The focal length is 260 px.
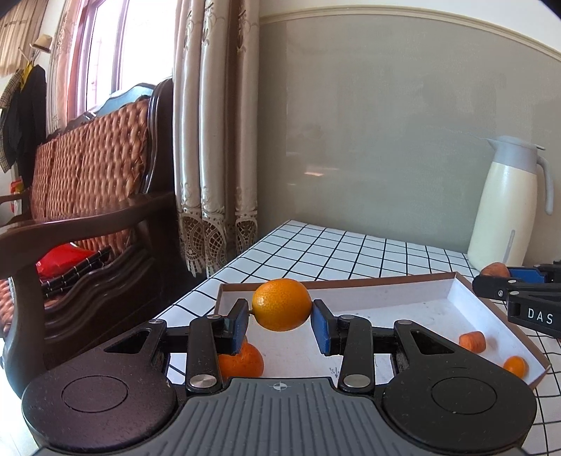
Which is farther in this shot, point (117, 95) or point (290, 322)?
point (117, 95)

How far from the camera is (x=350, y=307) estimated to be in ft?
1.044

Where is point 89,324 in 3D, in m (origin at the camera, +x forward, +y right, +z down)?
(0.475, -0.447, 0.192)

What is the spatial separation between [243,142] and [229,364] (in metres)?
0.501

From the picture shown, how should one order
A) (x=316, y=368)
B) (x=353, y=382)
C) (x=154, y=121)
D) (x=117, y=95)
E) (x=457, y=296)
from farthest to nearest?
1. (x=117, y=95)
2. (x=154, y=121)
3. (x=457, y=296)
4. (x=316, y=368)
5. (x=353, y=382)

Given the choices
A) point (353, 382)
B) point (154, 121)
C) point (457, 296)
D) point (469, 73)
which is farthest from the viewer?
point (154, 121)

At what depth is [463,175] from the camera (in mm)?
465

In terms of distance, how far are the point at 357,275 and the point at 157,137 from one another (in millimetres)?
595

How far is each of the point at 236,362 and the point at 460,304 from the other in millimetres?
316

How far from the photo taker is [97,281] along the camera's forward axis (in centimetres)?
53.7

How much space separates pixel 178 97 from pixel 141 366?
64.1 centimetres

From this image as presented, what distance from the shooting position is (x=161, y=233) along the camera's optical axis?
0.654 metres

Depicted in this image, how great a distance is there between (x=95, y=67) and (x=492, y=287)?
2140 mm

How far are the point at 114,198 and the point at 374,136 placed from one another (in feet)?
2.375

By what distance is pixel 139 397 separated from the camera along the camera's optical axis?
0.160 feet

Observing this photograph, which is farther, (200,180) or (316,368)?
(200,180)

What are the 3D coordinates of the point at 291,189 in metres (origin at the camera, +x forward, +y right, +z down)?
(0.654, 0.027, -0.133)

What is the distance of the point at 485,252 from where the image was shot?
39.1 cm

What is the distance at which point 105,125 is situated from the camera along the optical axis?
703mm

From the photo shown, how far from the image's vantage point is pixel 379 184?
559 millimetres

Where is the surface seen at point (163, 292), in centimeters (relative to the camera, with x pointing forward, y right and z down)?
(69.3, -33.5, 14.3)

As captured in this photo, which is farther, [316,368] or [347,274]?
[347,274]

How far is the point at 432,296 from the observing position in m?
0.331
